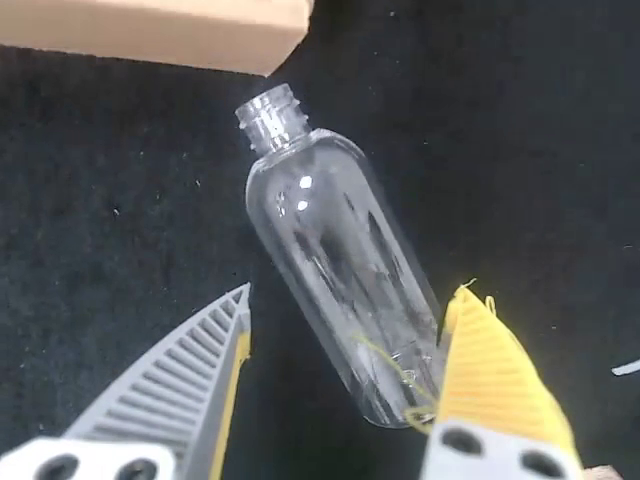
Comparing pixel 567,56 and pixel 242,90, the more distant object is pixel 567,56.
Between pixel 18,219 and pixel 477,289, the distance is seventeen centimetres.
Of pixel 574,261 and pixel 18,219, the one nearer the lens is pixel 18,219.
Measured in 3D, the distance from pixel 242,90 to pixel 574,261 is sixteen centimetres.
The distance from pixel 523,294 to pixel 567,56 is ten centimetres.
